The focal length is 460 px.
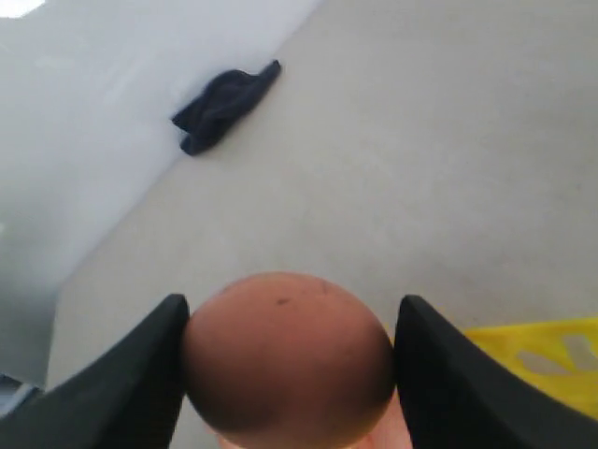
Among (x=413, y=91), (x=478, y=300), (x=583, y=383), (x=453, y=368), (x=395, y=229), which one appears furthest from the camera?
(x=413, y=91)

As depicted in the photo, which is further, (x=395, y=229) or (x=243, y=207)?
(x=243, y=207)

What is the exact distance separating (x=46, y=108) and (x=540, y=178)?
0.70m

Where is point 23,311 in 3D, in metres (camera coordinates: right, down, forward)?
(-0.478, 0.183, 0.812)

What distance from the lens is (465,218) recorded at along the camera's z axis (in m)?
0.30

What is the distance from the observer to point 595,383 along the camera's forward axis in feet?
0.60

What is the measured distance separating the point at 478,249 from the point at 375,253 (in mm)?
78

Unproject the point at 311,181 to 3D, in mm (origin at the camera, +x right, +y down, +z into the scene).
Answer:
(14, -25, 462)

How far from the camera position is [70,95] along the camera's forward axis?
722 mm

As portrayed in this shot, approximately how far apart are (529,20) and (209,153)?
0.48 meters

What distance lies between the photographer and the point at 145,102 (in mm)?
773

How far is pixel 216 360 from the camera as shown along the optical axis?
9.5 centimetres

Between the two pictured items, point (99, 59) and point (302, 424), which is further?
point (99, 59)

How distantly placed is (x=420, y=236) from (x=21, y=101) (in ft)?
2.14

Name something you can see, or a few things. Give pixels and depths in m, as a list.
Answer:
- tray (551,361): 0.199 m

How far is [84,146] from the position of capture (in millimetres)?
758

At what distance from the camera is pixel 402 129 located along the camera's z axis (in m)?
0.41

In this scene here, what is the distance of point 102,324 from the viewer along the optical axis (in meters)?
0.59
